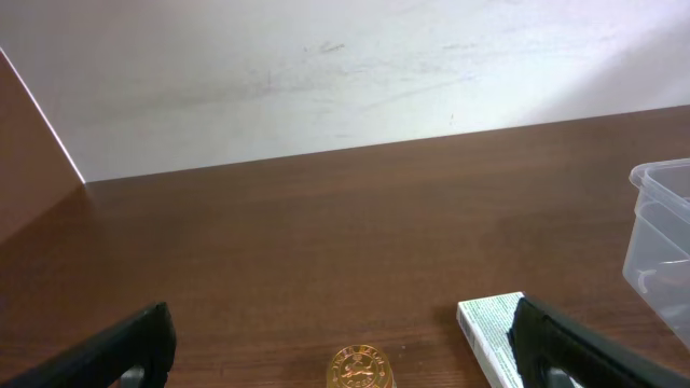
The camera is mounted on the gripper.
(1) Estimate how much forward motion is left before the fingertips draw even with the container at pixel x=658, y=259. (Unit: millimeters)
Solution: ~137 millimeters
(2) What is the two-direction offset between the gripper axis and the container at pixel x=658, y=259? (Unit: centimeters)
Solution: 22.9 centimeters to the right, then 8.2 centimeters down
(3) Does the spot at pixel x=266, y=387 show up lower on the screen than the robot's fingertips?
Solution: yes
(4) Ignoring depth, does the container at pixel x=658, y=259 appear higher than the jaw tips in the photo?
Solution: yes
